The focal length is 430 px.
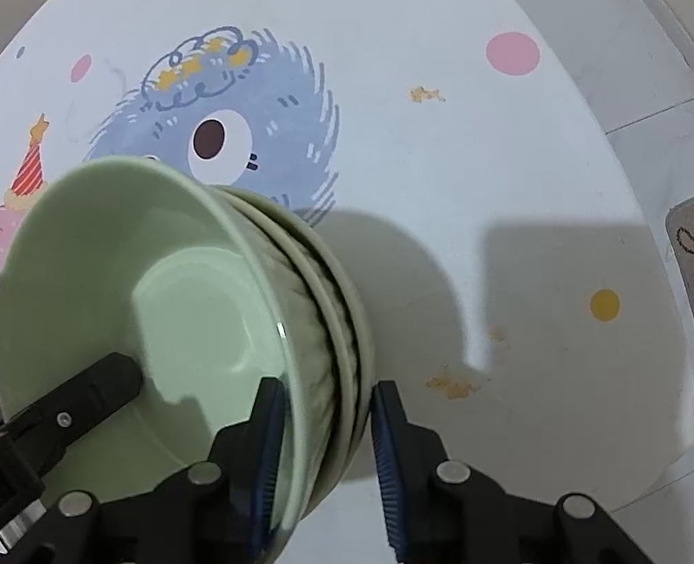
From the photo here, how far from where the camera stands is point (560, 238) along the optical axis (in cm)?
15.5

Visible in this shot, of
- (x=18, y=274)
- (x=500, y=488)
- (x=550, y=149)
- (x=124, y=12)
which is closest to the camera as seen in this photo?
(x=500, y=488)

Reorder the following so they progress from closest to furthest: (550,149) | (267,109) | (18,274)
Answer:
(18,274), (550,149), (267,109)

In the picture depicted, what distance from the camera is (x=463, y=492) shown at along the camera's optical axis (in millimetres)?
70

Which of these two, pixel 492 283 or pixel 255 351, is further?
pixel 492 283

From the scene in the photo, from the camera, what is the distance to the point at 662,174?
71.2 cm

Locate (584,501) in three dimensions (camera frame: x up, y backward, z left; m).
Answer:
(-0.041, -0.064, -0.046)

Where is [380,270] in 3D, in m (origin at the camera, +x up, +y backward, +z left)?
(0.005, -0.176, -0.014)

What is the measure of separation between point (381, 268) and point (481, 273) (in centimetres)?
4.1

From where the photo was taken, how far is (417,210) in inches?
6.80

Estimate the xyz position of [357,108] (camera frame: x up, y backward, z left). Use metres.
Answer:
(0.079, -0.183, -0.005)

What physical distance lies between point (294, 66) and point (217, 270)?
12.3cm

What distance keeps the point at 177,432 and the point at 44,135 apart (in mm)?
269

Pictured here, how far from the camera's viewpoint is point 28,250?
0.336 ft

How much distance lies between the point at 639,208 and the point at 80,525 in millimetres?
204

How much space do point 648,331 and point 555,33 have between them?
956 millimetres

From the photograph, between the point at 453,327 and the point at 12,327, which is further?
the point at 453,327

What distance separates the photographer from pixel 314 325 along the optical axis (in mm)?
104

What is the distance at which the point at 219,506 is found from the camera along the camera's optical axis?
0.069 meters

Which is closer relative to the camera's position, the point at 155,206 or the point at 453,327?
the point at 155,206

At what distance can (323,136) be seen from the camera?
18.7 cm

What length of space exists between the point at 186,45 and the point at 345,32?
0.102 metres

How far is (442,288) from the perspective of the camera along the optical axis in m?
0.168
